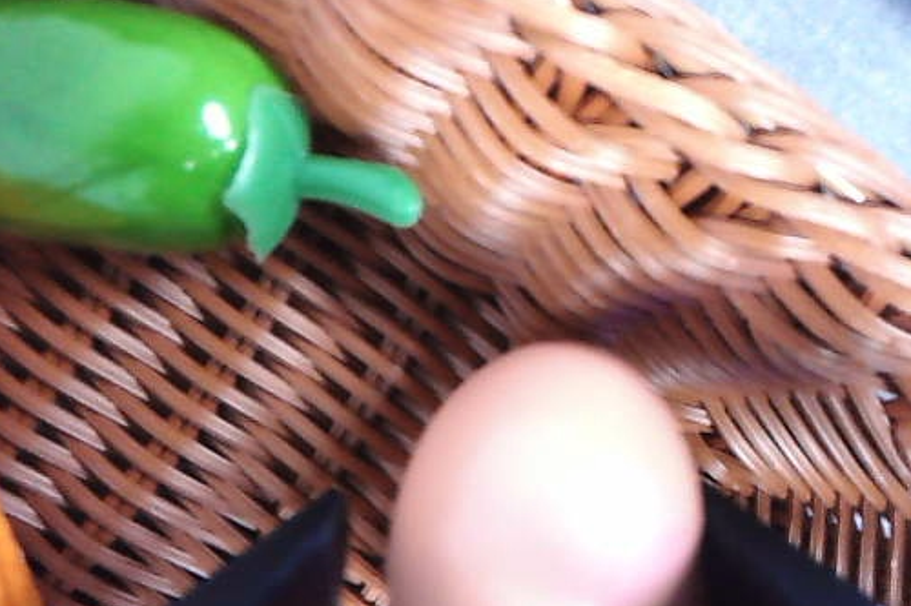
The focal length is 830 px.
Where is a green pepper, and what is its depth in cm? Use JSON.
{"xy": [108, 128], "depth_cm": 9.7}
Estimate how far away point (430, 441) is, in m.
0.109
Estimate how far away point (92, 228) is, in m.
0.104
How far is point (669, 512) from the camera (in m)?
0.104
